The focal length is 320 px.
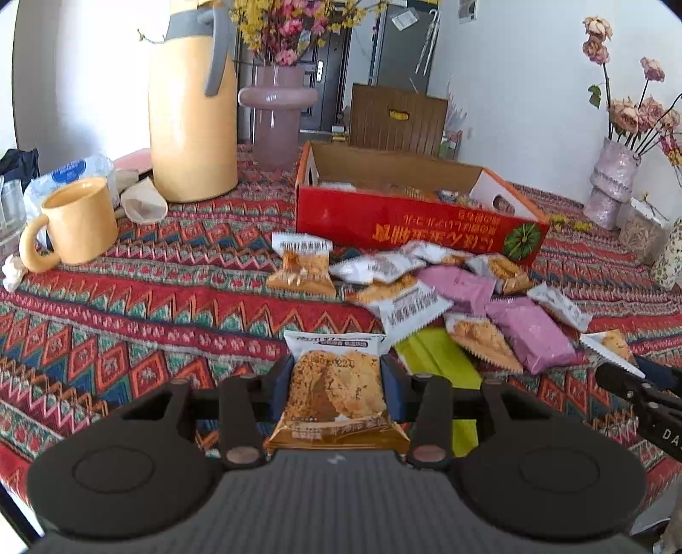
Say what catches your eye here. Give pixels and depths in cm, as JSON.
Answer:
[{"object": "tall yellow jug", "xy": [191, 124], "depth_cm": 35.7}, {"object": "cracker packet", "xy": [337, 391], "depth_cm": 11.4}, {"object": "red cardboard box", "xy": [409, 221], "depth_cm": 34.0}, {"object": "yellow mug", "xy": [76, 221], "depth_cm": 25.8}]

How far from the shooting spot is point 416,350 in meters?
0.22

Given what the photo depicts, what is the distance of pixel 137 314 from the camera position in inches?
9.43

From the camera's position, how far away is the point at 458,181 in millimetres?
535

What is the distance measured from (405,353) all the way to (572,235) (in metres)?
0.53

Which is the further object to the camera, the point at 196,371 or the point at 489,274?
the point at 489,274

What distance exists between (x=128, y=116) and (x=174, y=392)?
10.947 ft

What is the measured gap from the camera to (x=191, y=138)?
37.0 cm

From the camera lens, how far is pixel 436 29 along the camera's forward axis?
7.190 feet

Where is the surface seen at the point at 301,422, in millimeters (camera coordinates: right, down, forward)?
(-13, 48, 103)

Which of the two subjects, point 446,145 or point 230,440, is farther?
point 446,145

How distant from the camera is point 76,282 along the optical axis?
258mm

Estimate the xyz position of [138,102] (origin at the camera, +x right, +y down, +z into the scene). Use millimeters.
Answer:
(-1849, -1689, 2175)

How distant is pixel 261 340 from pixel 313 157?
0.35 meters

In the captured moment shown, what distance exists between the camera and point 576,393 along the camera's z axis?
21.6cm

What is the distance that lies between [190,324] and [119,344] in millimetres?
65

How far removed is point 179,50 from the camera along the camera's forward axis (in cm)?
29.7

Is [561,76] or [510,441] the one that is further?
[561,76]
